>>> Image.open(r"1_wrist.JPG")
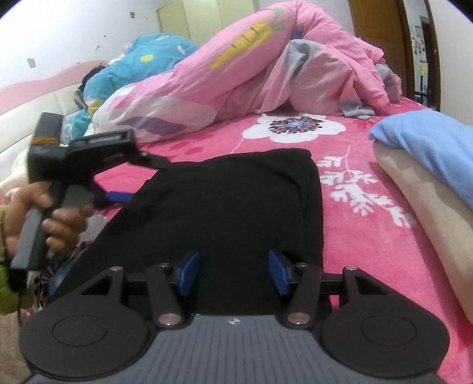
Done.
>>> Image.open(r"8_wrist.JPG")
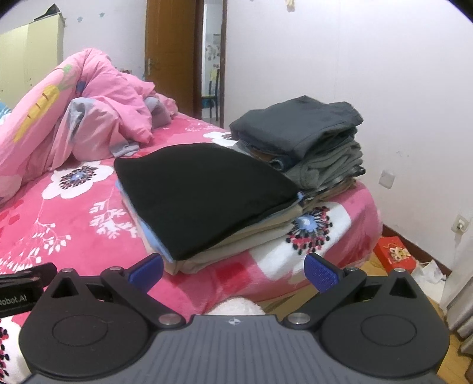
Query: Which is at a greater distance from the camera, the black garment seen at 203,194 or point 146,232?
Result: the black garment seen at 203,194
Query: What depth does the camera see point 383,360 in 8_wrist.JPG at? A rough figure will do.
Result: 3 cm
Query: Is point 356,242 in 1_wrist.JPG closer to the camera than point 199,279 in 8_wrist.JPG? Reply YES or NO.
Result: YES
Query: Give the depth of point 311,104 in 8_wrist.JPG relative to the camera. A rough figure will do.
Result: 49 cm
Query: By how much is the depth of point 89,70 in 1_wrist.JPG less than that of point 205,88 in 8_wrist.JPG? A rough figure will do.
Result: 197 cm
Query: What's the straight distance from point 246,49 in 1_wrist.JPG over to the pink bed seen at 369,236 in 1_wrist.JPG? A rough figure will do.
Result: 55 cm
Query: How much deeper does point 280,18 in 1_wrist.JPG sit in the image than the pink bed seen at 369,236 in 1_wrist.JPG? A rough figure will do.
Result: 34 cm
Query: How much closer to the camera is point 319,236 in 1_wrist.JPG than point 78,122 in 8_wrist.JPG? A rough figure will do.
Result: 38 cm
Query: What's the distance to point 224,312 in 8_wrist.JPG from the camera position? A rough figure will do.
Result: 25 cm
